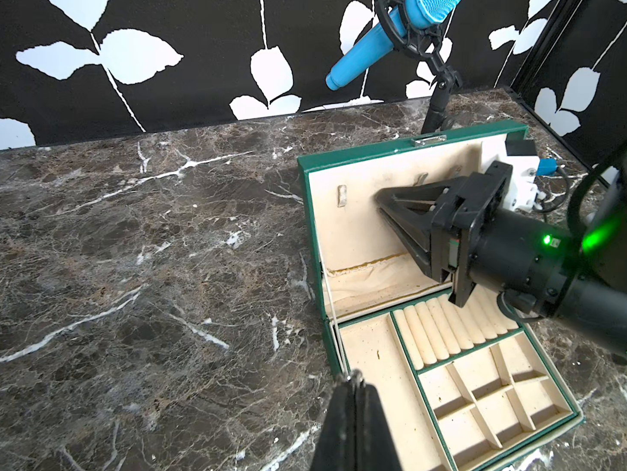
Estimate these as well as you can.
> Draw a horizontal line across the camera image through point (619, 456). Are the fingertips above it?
yes
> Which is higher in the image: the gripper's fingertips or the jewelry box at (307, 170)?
the jewelry box at (307, 170)
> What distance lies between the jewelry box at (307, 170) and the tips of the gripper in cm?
17.0
